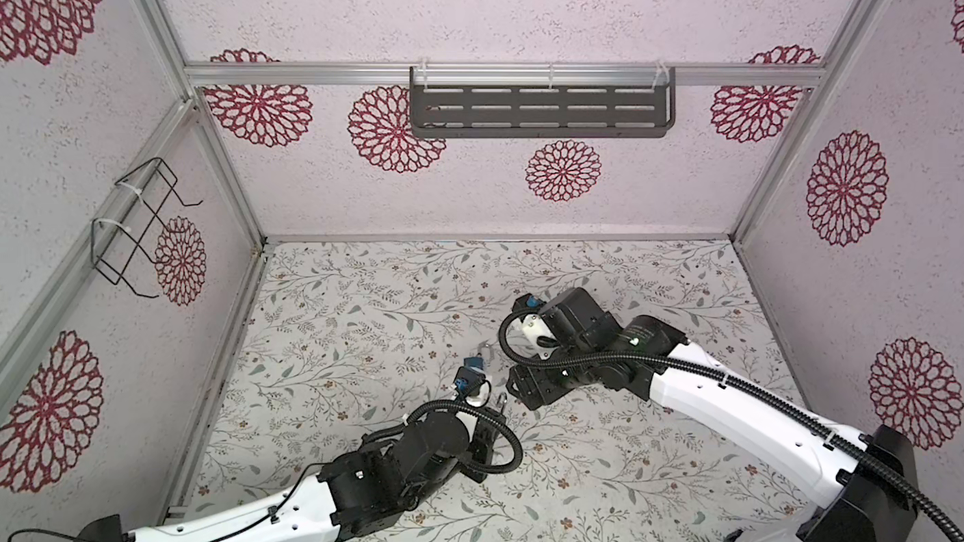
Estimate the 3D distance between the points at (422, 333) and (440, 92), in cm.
47.7
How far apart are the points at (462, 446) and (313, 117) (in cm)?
77.1
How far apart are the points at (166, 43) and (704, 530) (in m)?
1.214
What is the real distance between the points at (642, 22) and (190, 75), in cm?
82.4
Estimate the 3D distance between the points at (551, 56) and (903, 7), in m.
0.573
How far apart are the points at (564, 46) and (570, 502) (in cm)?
80.1
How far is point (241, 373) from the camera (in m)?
1.006
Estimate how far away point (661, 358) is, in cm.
51.4
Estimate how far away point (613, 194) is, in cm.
120.0
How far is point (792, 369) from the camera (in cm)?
106.3
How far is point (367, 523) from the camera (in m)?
0.533
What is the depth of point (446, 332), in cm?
106.5
